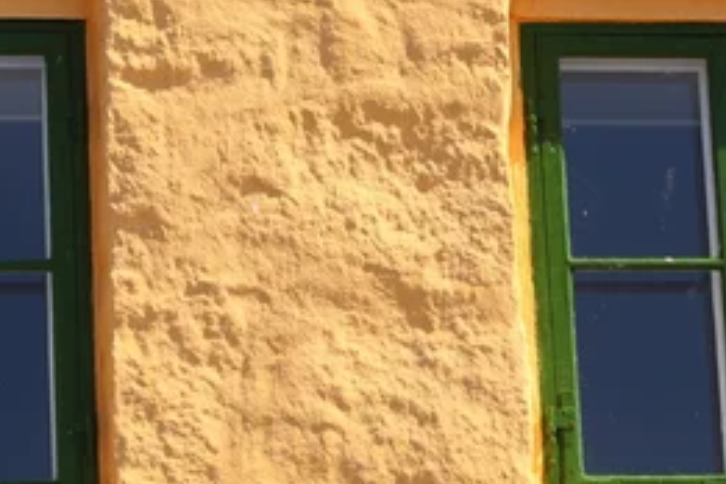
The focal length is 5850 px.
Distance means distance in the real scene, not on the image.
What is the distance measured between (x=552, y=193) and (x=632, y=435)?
616 millimetres

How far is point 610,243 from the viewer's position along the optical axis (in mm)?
14285

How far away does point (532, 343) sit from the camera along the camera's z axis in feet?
45.8

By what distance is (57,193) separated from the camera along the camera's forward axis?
1395cm

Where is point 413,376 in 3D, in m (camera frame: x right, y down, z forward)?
(0.12, 0.32, 13.74)

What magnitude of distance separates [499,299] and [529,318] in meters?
0.17

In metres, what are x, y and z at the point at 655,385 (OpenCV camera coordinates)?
(0.71, 0.35, 14.18)

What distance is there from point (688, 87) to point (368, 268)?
113 cm

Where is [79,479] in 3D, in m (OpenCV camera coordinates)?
(-0.66, 0.56, 13.71)

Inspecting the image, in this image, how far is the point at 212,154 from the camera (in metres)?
13.8

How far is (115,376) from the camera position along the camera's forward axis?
13634 millimetres

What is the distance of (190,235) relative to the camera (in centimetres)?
1376

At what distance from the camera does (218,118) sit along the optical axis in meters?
13.9

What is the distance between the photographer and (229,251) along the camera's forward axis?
1376cm

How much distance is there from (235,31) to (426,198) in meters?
0.61

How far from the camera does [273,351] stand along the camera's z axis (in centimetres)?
1370

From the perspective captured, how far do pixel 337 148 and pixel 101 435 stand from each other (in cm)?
89

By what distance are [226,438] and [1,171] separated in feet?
3.10
